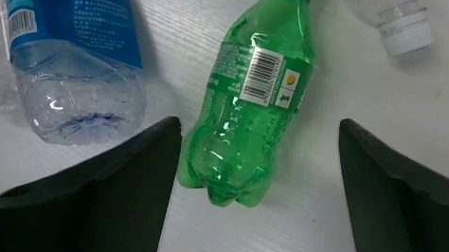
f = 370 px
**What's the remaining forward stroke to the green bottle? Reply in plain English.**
The forward distance from the fingertips along the approach axis to the green bottle is 5.9 cm.

